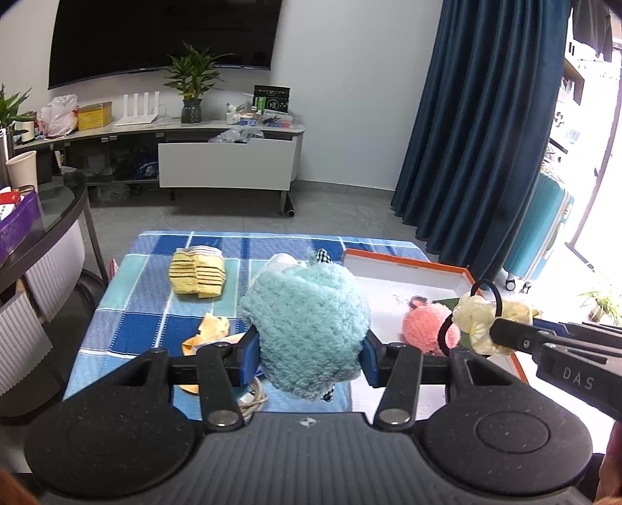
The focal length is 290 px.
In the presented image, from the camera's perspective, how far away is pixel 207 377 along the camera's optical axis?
7.8cm

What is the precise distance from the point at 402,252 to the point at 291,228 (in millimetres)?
879

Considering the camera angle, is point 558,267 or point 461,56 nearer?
point 461,56

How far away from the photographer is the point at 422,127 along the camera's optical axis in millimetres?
1420

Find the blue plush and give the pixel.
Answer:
(306, 322)

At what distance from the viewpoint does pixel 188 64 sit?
1.025 m

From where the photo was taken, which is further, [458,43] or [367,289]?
[458,43]

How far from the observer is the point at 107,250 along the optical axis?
1.025m

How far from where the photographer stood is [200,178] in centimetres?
117.4

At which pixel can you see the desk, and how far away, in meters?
(128,310), 0.332 meters

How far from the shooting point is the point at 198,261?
0.357m

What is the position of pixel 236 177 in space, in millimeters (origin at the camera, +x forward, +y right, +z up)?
(1207, -324, 386)

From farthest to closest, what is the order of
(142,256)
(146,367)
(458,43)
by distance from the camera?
1. (458,43)
2. (142,256)
3. (146,367)

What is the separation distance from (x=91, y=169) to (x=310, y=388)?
165.5 cm

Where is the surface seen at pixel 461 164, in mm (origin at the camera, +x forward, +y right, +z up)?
(1151, 698, 466)

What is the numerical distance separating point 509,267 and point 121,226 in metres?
1.953

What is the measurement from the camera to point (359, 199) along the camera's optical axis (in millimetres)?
1838

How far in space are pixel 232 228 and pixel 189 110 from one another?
25.21 inches

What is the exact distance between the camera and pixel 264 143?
113.8 centimetres
